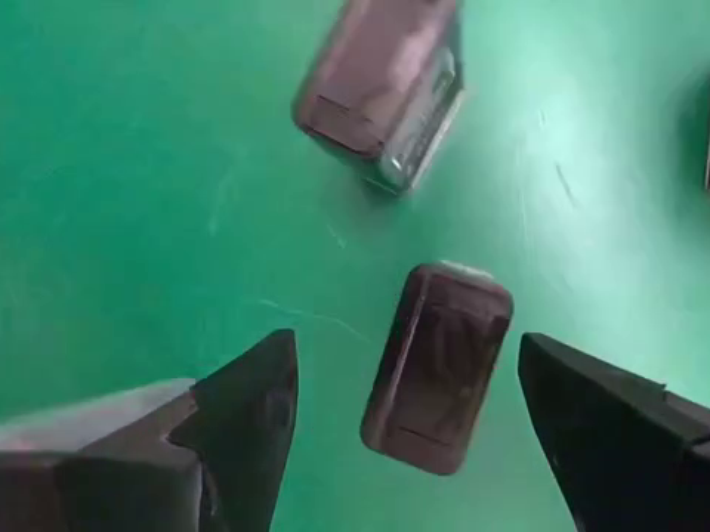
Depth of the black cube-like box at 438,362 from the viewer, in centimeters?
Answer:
13.2 cm
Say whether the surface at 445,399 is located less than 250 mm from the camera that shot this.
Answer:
yep
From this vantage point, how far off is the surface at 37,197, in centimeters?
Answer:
26.8 cm
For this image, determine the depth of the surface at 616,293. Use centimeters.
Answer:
19.9 cm
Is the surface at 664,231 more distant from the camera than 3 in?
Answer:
yep
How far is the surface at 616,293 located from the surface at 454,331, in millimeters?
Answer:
107 mm
